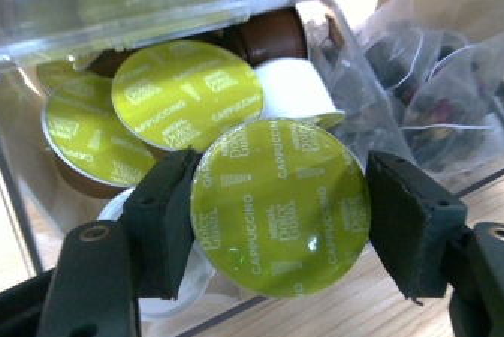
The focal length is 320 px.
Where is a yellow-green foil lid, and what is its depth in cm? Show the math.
Position in the image: (280, 205)
Opposite edges: (192, 208), (370, 208)
Apparent size = 370 - 192 = 178 px
Real size ≈ 4.8 cm
Distance = focal length * real size / apparent size = 320 * 4.8 / 178 = 8.6 cm
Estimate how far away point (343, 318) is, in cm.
16.9
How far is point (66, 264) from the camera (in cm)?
6.2
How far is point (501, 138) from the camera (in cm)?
15.6
